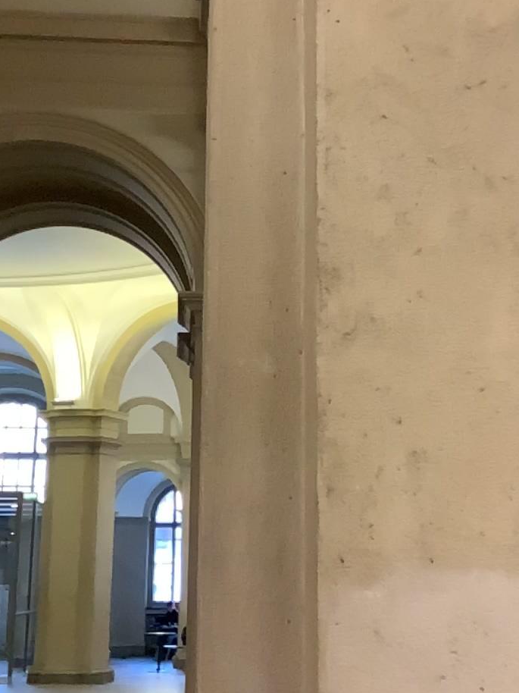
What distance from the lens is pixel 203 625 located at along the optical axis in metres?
2.08

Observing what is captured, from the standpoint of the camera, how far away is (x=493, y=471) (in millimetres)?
1983

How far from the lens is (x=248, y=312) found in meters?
2.20

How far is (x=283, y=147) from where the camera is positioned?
2274 millimetres

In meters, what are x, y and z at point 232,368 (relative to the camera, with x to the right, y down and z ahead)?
(-0.05, 0.04, 2.17)

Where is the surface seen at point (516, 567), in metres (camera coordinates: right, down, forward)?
(0.41, 0.35, 1.95)

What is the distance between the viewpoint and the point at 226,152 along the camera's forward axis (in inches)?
88.3

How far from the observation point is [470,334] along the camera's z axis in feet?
6.65

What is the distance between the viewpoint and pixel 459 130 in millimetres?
2092

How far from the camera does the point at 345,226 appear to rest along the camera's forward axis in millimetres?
2051

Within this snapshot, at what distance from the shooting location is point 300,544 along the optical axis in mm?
2131

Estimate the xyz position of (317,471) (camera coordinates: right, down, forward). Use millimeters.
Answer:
(97, 209, 2041)
